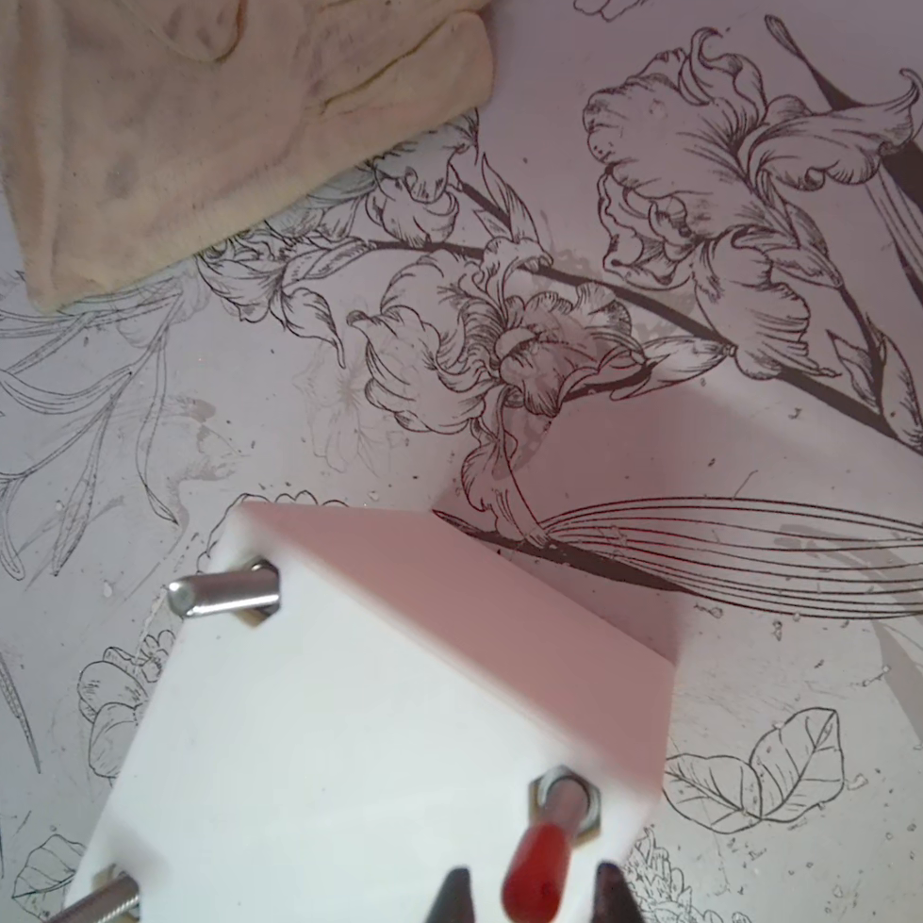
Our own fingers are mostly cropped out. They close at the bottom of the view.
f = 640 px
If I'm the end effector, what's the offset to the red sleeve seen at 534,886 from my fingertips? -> Right by 0.0 centimetres, then up by 0.4 centimetres, then forward by 0.0 centimetres.
